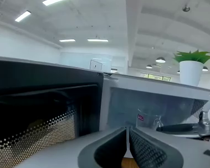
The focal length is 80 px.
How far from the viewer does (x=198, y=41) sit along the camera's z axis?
2.42 metres

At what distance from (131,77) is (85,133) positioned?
0.501ft

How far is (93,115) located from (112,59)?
589.8cm

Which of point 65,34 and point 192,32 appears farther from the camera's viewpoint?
point 65,34

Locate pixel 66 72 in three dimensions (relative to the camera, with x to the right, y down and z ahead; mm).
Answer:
(-40, -11, 87)

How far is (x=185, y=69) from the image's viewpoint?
23.8cm

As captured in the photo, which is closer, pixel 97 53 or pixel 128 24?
pixel 128 24

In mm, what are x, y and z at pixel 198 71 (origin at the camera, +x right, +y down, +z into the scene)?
(357, -56, 196)

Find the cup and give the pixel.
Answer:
(151, 118)

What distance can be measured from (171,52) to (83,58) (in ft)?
19.78

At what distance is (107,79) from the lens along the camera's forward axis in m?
0.18

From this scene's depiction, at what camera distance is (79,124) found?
0.493 feet

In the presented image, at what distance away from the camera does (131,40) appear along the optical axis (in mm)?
2552

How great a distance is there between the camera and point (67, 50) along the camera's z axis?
6.14 meters

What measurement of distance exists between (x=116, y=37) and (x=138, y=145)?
19.339 ft

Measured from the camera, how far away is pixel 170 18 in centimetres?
222.1

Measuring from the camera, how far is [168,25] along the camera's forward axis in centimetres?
263.0

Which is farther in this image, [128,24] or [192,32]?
[192,32]
